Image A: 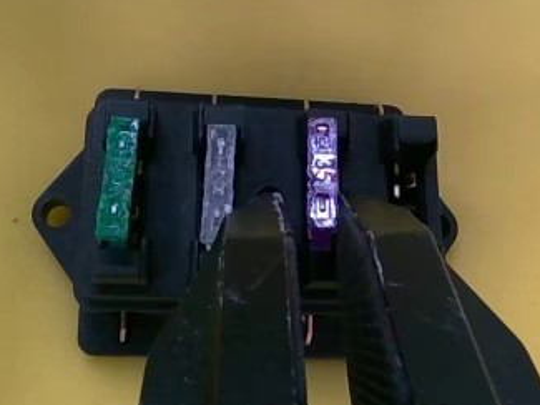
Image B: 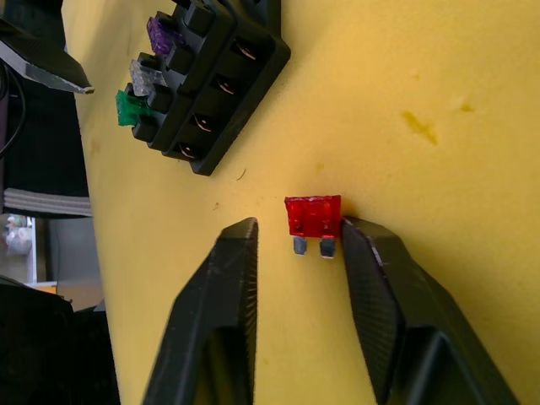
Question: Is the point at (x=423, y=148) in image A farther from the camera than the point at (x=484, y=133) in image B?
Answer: Yes

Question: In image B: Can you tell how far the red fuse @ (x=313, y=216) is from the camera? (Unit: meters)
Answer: 0.094

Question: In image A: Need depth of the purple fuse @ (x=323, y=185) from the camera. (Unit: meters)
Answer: 0.112

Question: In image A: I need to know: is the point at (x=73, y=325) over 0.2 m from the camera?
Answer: No

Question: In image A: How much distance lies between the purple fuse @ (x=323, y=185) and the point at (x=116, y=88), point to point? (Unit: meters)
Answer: 0.047

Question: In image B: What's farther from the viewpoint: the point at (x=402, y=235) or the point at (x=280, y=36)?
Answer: point at (x=280, y=36)

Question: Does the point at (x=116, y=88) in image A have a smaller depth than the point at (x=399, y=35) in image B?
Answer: No

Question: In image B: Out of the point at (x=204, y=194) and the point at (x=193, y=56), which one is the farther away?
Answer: point at (x=204, y=194)

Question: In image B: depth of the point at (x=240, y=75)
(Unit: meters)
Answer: 0.122

